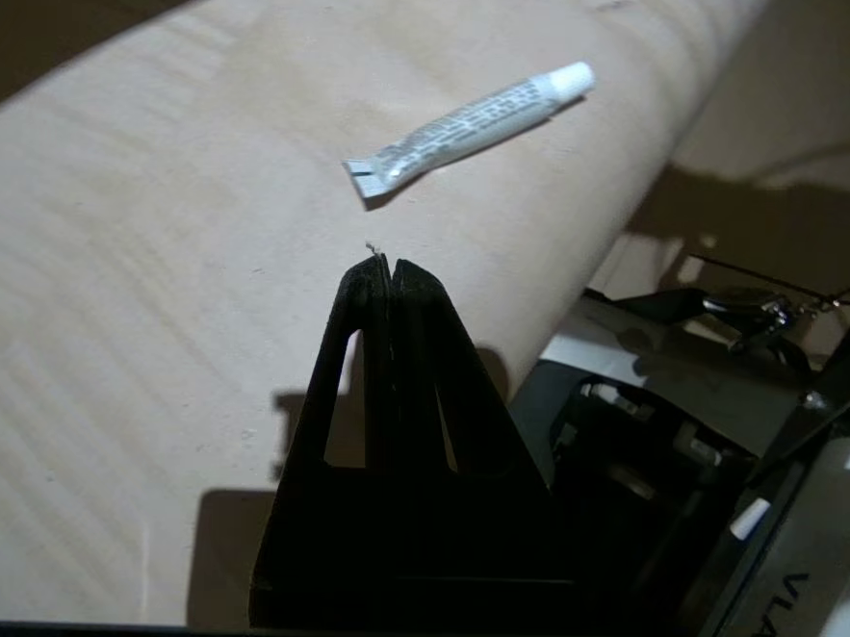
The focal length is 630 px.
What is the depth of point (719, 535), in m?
0.303
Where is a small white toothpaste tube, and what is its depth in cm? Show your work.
Location: (524, 104)
Edge pixels: (354, 181), (593, 73)
Size in the image = √((593 - 354)² + (181 - 73)²) = 262 px
Real size ≈ 7.5 cm
Distance from the camera = focal length × real size / size in the image = 630 × 7.5 / 262 = 18.0 cm
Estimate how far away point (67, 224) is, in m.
0.189
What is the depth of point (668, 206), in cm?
97.6
